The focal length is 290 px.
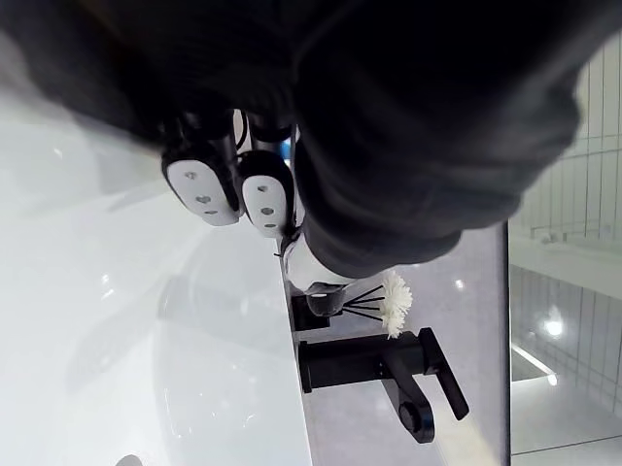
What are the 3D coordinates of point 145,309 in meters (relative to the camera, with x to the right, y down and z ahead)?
(-0.116, 0.044, 0.193)

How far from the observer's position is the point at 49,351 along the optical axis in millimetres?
123

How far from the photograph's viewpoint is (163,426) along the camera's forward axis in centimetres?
23.0

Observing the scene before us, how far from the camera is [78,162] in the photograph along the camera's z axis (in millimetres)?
126

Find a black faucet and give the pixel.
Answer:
[374, 364]

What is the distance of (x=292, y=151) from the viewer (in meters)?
0.10

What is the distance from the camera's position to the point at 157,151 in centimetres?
16.0

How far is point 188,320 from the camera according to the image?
0.24 m

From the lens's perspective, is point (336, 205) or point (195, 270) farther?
point (195, 270)

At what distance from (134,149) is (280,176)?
0.359 ft

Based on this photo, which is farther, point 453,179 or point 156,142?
point 156,142

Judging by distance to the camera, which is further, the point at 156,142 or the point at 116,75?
the point at 156,142

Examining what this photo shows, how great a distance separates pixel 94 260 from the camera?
14.2cm

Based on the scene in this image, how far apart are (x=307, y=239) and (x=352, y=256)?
1.7 centimetres

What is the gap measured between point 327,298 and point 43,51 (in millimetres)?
125

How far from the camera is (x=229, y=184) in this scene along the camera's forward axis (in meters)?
0.10

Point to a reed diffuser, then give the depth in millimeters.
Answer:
[336, 303], 135 millimeters

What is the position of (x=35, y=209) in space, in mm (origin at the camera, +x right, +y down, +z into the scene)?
(-110, -13, 111)

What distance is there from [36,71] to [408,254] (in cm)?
13.4
